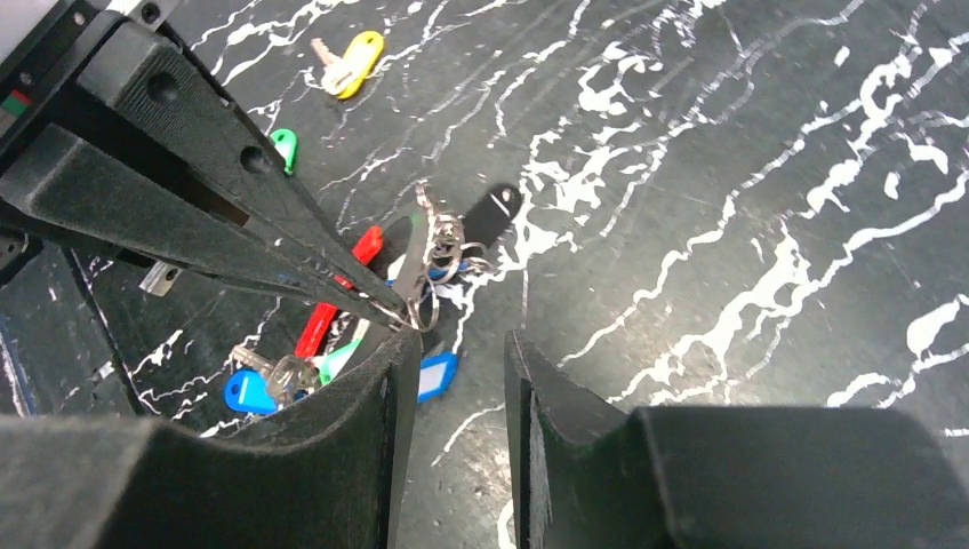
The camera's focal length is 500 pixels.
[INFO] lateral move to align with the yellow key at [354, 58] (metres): left by 0.071
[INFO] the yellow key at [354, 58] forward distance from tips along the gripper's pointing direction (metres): 0.222
